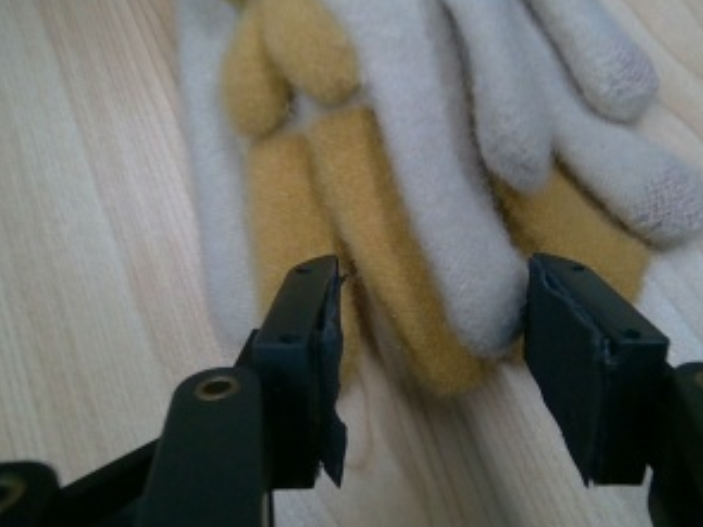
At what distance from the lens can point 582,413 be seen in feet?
0.234

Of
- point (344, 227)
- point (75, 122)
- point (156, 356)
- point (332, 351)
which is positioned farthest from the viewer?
point (75, 122)

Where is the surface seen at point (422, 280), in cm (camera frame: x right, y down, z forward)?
(1.4, 0.3, 9.8)

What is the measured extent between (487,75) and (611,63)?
46 mm

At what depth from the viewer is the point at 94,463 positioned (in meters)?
0.127

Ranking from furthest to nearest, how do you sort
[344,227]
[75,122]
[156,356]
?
[75,122]
[156,356]
[344,227]

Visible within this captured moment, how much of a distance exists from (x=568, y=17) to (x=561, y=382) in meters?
0.105

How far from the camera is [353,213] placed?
108 mm

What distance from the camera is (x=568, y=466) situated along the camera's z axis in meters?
0.113

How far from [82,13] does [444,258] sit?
0.481 ft

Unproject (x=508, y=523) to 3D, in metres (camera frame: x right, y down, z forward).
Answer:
(0.035, 0.057, 0.112)

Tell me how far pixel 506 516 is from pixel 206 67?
14.3 cm

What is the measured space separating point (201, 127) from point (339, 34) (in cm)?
4.9

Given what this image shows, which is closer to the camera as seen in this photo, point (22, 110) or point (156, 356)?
point (156, 356)

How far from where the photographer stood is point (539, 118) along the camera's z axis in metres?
0.102

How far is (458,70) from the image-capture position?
12.0 cm

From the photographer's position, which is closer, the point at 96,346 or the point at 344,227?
the point at 344,227

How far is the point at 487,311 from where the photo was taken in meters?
0.091

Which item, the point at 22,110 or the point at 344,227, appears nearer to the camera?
the point at 344,227

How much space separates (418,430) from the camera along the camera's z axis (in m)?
0.119

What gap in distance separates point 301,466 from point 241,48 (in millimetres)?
112

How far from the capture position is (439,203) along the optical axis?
3.73 inches

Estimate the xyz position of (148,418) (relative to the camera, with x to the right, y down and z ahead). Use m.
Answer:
(-0.048, 0.037, 0.129)
